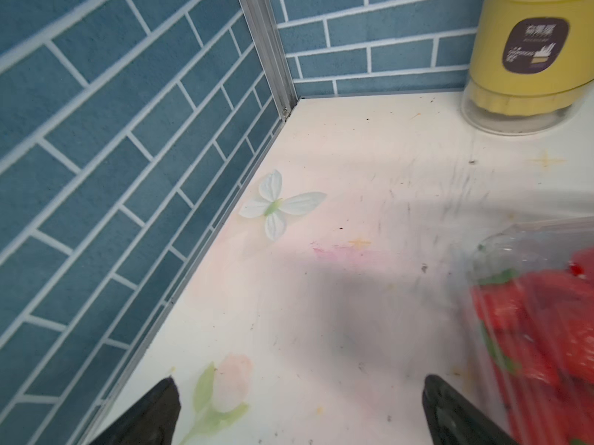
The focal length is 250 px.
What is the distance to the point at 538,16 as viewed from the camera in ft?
0.670

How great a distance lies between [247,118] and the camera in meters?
0.458

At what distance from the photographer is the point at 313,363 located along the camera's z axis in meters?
0.202

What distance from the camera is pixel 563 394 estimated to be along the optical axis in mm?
118

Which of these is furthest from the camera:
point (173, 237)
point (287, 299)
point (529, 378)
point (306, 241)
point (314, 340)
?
point (173, 237)

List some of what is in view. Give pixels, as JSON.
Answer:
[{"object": "strawberry box", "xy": [587, 328]}]

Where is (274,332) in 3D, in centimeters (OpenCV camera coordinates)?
(-2.1, 9.7, 22.8)

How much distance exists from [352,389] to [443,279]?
0.374ft

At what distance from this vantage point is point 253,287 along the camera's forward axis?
0.263 metres

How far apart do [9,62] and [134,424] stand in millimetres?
303

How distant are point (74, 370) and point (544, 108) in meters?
0.556

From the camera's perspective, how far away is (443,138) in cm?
30.0

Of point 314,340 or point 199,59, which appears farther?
point 199,59

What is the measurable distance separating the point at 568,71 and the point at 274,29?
0.356 meters

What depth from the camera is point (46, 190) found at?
245mm

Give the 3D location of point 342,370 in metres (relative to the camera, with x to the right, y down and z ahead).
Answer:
(0.037, 0.112, 0.193)

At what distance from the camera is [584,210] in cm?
21.0

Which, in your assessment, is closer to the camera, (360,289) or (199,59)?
(360,289)
